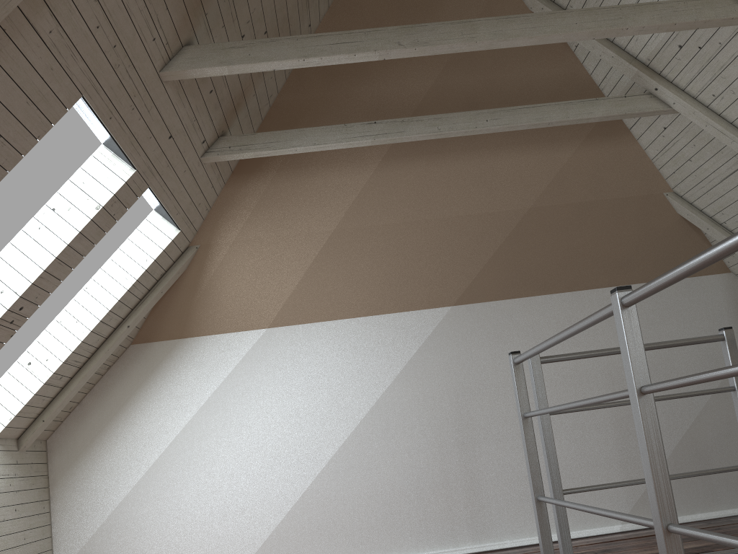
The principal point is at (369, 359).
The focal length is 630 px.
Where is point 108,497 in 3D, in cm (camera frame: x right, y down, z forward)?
(-133, 70, 323)

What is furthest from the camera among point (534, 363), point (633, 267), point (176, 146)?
point (633, 267)

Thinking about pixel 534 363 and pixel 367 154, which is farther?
pixel 367 154

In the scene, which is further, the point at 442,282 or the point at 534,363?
the point at 442,282

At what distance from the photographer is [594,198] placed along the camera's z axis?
128 inches

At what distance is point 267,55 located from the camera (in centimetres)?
208

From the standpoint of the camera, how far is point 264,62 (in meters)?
2.08

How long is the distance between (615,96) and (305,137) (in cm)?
137

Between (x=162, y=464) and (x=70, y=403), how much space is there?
0.55m

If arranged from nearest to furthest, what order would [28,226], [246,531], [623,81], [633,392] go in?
[633,392], [28,226], [623,81], [246,531]

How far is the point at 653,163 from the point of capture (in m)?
3.20

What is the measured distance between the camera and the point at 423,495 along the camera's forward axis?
3.30m

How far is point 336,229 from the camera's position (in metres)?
3.18

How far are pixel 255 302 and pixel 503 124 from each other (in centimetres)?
149

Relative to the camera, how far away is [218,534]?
3229 mm

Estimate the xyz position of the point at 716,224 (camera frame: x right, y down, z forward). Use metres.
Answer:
(1.79, -0.69, 3.27)

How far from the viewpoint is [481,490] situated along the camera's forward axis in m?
3.31

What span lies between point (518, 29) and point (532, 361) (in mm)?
1121

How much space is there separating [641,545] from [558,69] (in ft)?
7.27

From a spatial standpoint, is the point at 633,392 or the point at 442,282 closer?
the point at 633,392

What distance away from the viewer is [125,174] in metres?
2.32

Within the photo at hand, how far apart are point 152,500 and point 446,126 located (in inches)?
90.6

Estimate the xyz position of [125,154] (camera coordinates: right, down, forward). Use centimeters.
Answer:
(-85, -71, 221)
